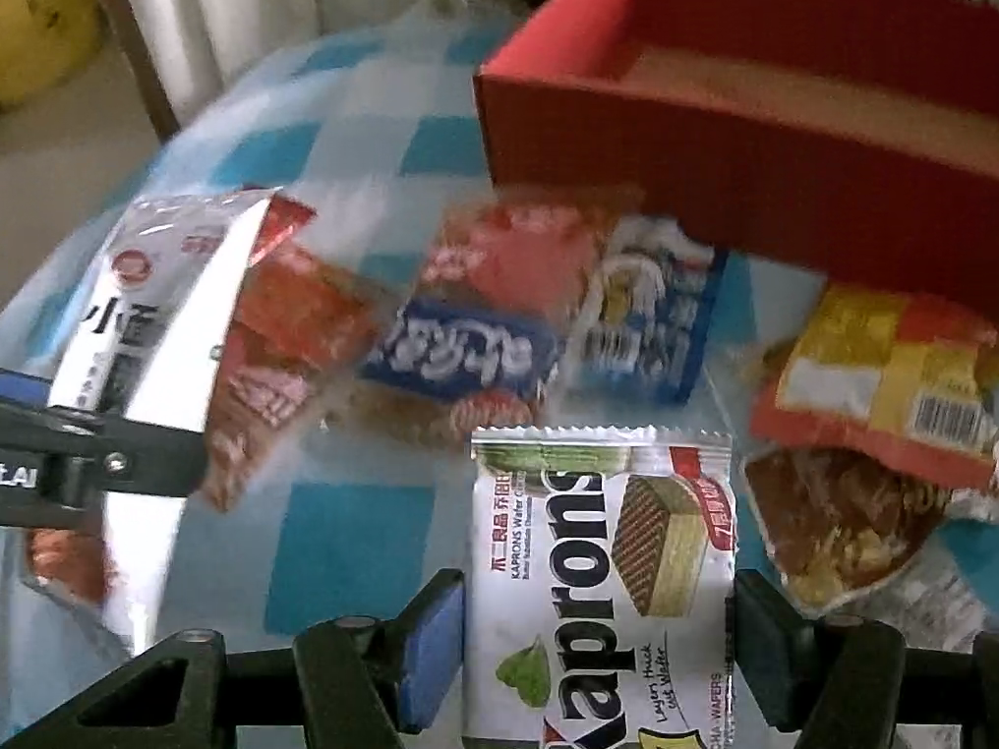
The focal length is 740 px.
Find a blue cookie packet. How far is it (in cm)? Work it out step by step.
Location: (641, 333)
Edges: (586, 297), (709, 326)
Apparent size = sqrt((709 - 586)^2 + (326 - 297)^2) = 126 px
True size ≈ 4.5 cm
Depth = focal length * true size / apparent size = 740 * 4.5 / 126 = 26.4 cm
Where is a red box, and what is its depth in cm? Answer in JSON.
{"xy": [864, 160], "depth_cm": 23.5}
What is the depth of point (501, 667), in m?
0.127
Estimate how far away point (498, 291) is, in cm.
24.9
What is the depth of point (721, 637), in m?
0.129
